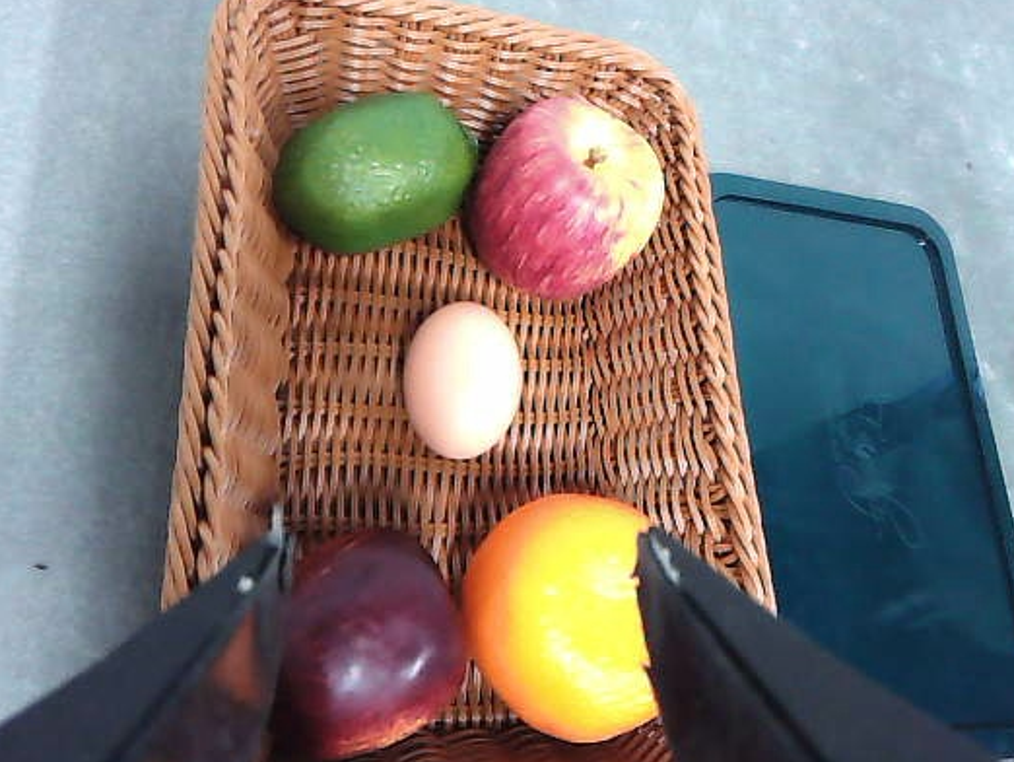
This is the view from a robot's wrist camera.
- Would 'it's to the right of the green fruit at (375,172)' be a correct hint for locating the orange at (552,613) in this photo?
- yes
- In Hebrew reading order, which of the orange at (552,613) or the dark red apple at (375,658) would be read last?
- the dark red apple
